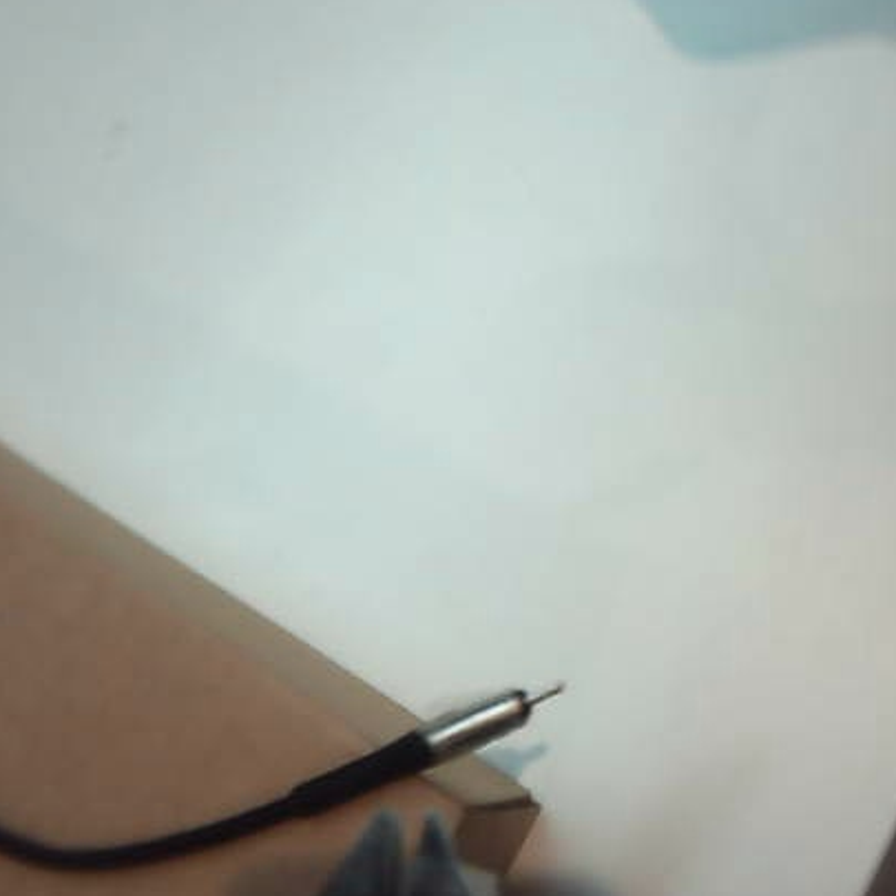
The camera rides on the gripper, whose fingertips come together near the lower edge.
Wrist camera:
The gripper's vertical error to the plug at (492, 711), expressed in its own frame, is 4.3 centimetres down.
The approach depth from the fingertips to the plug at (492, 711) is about 6.5 centimetres.
